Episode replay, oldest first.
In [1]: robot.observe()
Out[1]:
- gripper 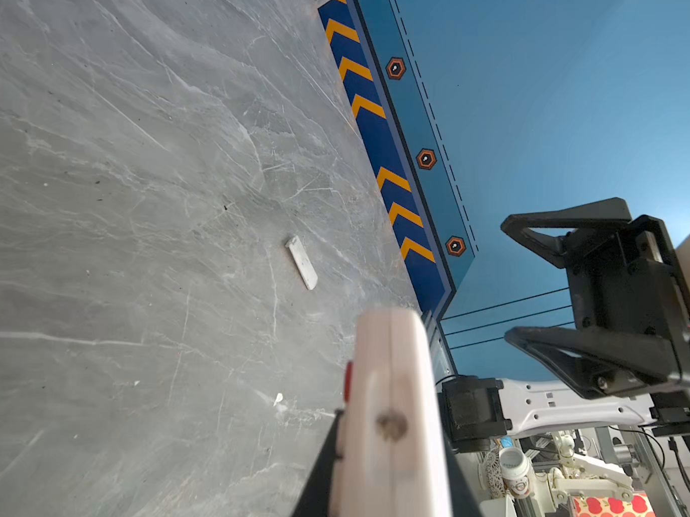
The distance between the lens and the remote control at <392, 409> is 5.8 centimeters.
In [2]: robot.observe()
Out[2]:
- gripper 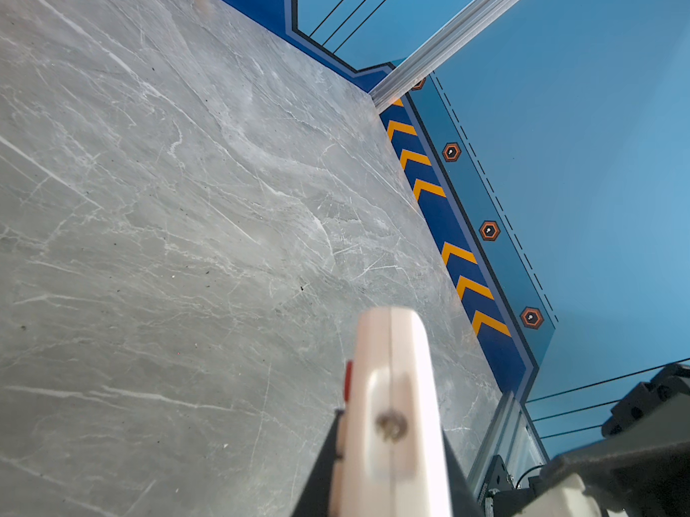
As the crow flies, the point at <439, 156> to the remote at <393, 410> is 80.5 centimeters.
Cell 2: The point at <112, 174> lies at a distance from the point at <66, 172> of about 2.7 centimeters.
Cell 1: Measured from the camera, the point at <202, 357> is 27.5 centimeters away.
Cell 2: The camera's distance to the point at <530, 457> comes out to 64.7 centimeters.
